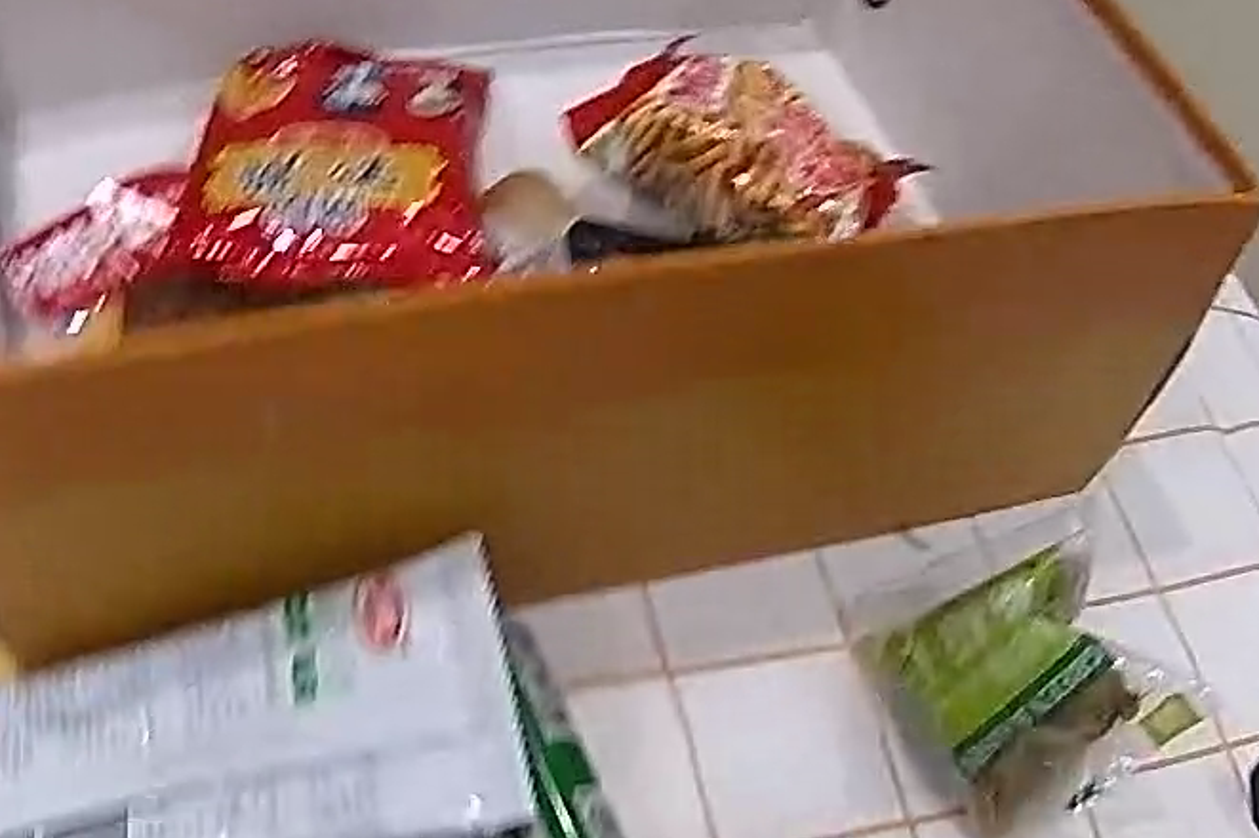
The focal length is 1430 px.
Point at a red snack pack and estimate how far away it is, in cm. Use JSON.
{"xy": [338, 166], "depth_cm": 38.8}
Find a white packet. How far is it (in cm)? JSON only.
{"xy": [326, 726], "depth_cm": 28.8}
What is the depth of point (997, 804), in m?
0.31
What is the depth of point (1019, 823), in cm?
31.8
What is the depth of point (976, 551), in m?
0.37
